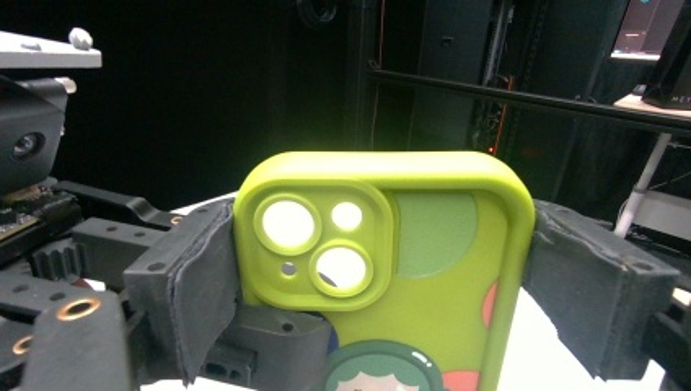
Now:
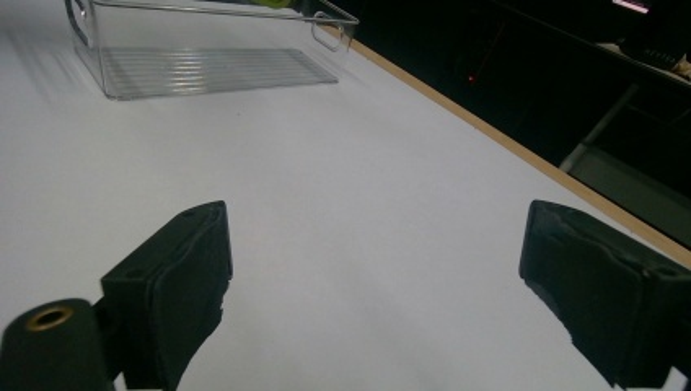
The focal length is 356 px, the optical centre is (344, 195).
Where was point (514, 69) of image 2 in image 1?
[533, 132]
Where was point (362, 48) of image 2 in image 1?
hidden
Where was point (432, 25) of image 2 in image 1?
[442, 116]
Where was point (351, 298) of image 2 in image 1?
out of view
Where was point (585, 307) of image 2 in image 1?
on the gripper
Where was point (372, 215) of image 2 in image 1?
out of view
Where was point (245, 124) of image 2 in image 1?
hidden
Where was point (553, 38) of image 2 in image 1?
[571, 109]
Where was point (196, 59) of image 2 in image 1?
hidden
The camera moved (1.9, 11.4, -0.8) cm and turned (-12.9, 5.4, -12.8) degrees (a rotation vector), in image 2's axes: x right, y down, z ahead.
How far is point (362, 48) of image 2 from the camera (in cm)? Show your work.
In image 1: hidden, so can't triangulate
Estimated depth ≈ 64.3 cm
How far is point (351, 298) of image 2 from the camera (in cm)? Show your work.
In image 1: out of view, so can't triangulate
Estimated depth ≈ 20.2 cm
